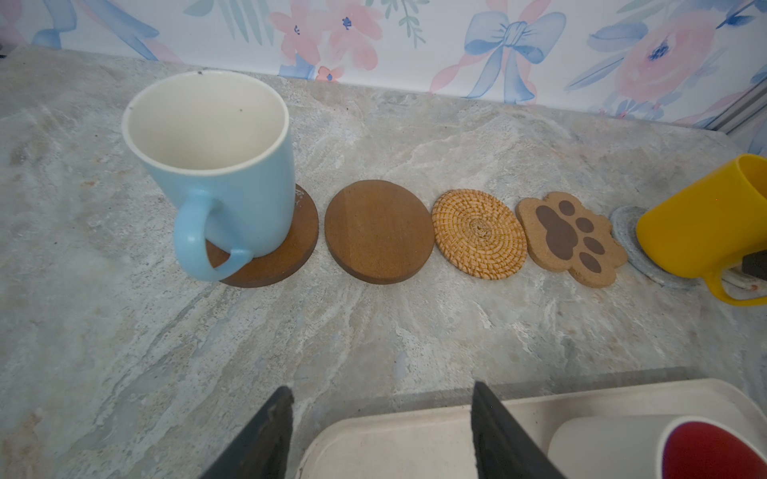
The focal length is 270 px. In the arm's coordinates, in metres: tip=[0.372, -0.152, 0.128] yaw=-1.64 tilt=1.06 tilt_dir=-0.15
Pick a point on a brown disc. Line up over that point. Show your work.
Brown disc: at (281, 257)
Where the gripper would land: (352, 419)
Offset right in the picture ≈ -0.065 m
Offset up in the picture ≈ 0.110 m
Picture right, in the arm's axes = (cos(yaw), sin(yaw)) = (cos(-1.64), sin(-1.64)) = (-0.069, -0.998)
Picture up, in the arm's axes = (-sin(yaw), cos(yaw)) = (0.998, -0.069)
Move = offset right × picture right + offset up × picture up = -0.065 × (-0.069, -0.998) + 0.110 × (0.998, -0.069) = (0.114, 0.057) m
New position = tip + move = (0.372, -0.152) + (0.114, 0.057) = (0.486, -0.095) m
Distance to move = √(0.114² + 0.057²) = 0.127 m
Already lined up (within 0.02 m)? 0.127 ≥ 0.02, so no
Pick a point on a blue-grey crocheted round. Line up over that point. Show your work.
Blue-grey crocheted round: at (622, 224)
Where the gripper would land: (352, 419)
Offset right in the picture ≈ 0.322 m
Offset up in the picture ≈ 0.188 m
Picture right, in the arm's axes = (cos(yaw), sin(yaw)) = (cos(-1.64), sin(-1.64)) = (-0.069, -0.998)
Picture up, in the arm's axes = (-sin(yaw), cos(yaw)) = (0.998, -0.069)
Move = offset right × picture right + offset up × picture up = 0.322 × (-0.069, -0.998) + 0.188 × (0.998, -0.069) = (0.165, -0.334) m
New position = tip + move = (0.372, -0.152) + (0.165, -0.334) = (0.537, -0.486) m
Distance to move = √(0.165² + (-0.334)²) = 0.373 m
Already lined up (within 0.02 m)? 0.373 ≥ 0.02, so no
